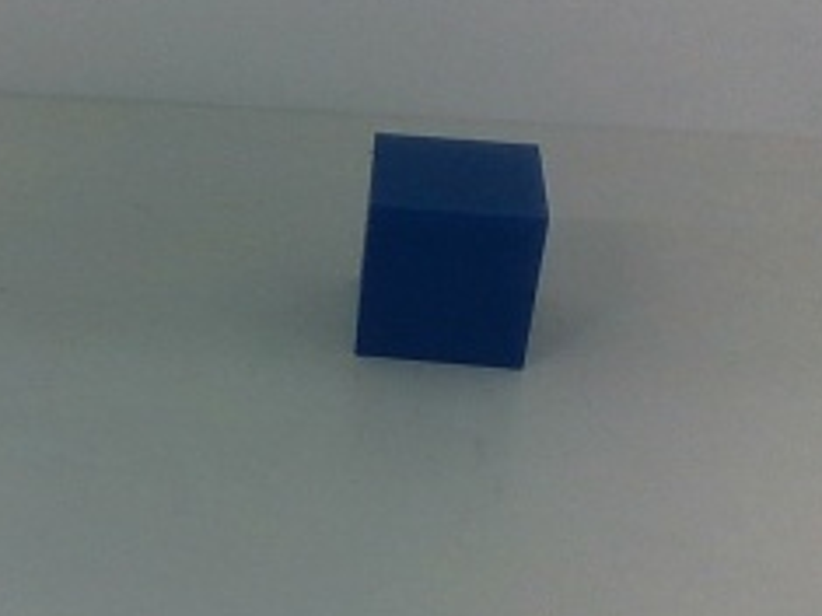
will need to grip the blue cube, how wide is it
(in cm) ~4.9cm.
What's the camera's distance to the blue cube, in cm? ~45.0cm.
